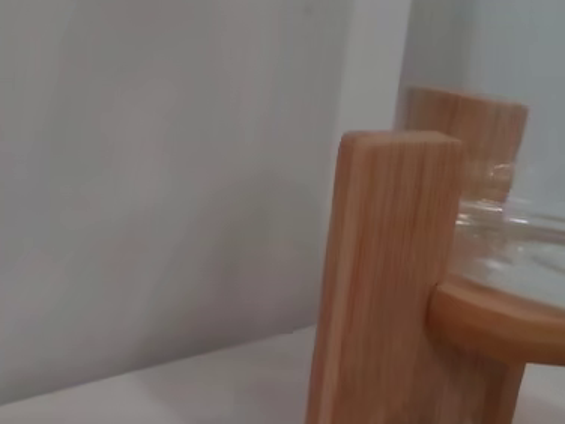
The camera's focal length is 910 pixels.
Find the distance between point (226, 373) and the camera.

42.0 cm

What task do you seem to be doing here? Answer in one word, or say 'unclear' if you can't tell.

Unclear

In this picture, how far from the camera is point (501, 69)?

25.1 cm

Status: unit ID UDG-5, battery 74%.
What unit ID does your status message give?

The unit ID is UDG-5.

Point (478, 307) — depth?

24.4 cm

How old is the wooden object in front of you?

I can't tell its age from this photo.

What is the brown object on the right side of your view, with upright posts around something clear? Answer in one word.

Stand

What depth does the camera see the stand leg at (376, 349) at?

25.0 cm

